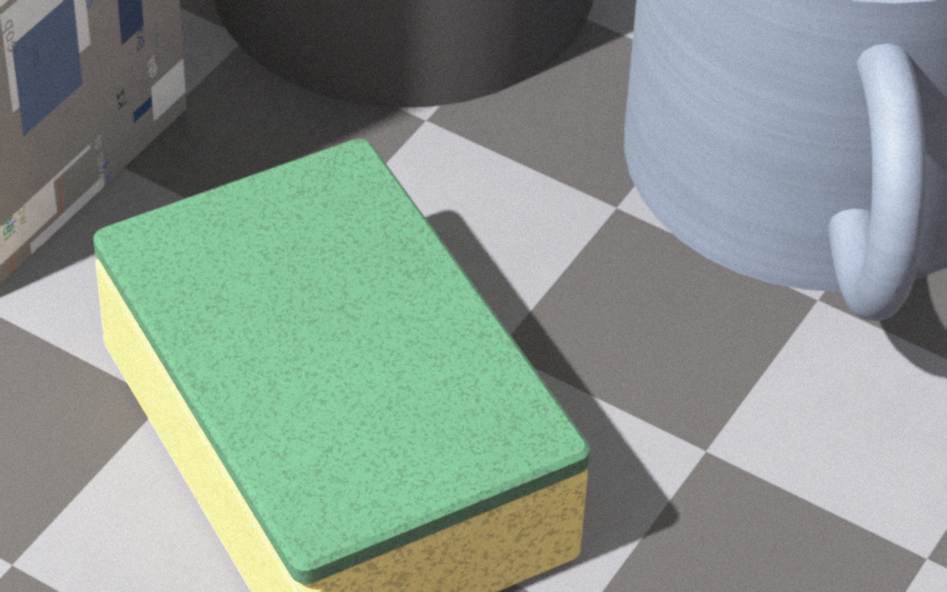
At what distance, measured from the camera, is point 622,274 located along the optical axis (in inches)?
22.55

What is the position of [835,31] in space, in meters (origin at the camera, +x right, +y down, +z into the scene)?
(0.068, -0.049, 0.519)

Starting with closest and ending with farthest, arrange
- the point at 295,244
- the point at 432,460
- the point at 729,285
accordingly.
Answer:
the point at 432,460 → the point at 295,244 → the point at 729,285

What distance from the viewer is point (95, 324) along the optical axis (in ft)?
1.83

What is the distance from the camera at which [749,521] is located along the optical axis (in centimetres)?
53.0

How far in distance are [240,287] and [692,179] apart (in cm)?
10.0

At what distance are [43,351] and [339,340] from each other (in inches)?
2.87

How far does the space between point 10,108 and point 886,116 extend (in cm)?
16.9

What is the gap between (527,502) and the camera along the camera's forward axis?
19.67 inches

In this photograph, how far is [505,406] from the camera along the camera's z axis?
50.5 cm

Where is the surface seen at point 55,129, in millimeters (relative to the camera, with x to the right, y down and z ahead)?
(-84, -34, 557)

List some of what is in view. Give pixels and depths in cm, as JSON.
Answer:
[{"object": "mug", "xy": [795, 139], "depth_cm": 54.1}]

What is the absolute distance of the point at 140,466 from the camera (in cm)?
53.5

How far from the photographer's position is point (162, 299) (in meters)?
0.52

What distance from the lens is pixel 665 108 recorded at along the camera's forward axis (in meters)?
0.56

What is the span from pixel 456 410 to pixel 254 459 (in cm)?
3.8

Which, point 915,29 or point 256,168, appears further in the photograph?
point 256,168

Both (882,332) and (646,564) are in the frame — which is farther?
(882,332)
